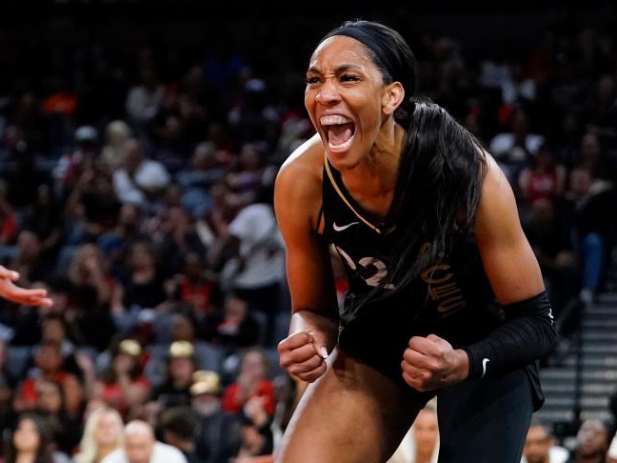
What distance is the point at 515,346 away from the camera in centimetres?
728

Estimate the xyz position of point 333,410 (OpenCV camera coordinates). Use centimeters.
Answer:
(7, 50, 762)

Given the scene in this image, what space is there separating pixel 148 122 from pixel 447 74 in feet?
15.9

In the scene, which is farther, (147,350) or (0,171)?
(0,171)

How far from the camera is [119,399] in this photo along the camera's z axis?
20.7 metres

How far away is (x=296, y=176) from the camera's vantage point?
25.2 feet

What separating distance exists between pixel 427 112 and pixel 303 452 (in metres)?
0.99

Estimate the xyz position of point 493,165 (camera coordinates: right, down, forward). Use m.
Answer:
(0.51, -0.18, 7.51)

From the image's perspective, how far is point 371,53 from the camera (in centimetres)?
717

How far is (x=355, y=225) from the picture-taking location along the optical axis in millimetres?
7547

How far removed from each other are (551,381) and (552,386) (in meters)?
0.16

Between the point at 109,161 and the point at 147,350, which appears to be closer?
the point at 147,350

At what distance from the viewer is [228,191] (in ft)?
84.4

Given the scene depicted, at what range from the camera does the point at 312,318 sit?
26.1 ft

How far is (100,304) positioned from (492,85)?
5.89m

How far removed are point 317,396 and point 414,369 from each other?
1055 mm

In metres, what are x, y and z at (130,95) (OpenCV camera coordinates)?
(-2.08, -1.59, 31.94)

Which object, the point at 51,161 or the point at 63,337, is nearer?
the point at 63,337

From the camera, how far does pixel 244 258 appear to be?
79.3 ft

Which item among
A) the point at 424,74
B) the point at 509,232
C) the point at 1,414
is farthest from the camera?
the point at 424,74

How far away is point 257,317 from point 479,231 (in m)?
15.7

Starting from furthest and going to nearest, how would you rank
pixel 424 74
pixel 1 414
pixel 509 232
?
1. pixel 424 74
2. pixel 1 414
3. pixel 509 232

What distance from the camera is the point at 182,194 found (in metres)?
26.9
